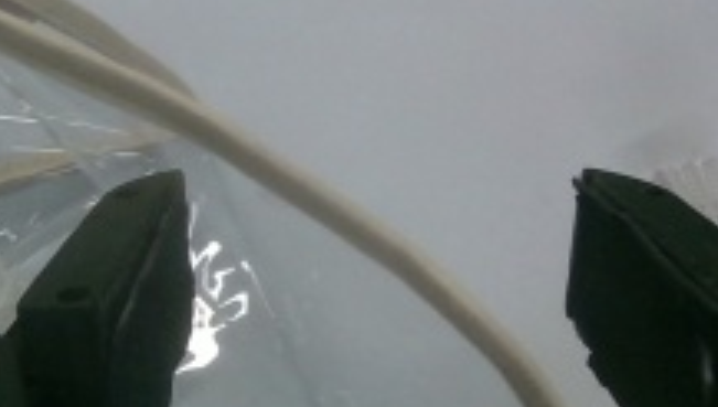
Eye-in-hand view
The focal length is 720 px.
1. Which of these two is further from the camera: point (110, 67), point (570, 388)?
From the camera's viewpoint, the farther of point (110, 67) and point (570, 388) is point (570, 388).
2. camera to point (544, 110) distance pls
A rough figure will do.
Point (544, 110) sits 0.43m from the camera.
3. Given point (335, 14) and point (57, 177), return the one farther from the camera.
Out of point (335, 14) and point (57, 177), the one further from the camera is point (335, 14).
4. How far into the scene is point (322, 54), counting from the camera? A rough figure will do.
Point (322, 54) sits 0.39m from the camera.
5. Range to point (306, 87)? A rough figure will do.
Looking through the camera, point (306, 87) is about 0.38m away.
6. Let me check the distance from point (322, 54) to point (570, 388). A rough figure will do.
The direct distance between point (322, 54) and point (570, 388) works out to 0.22m.
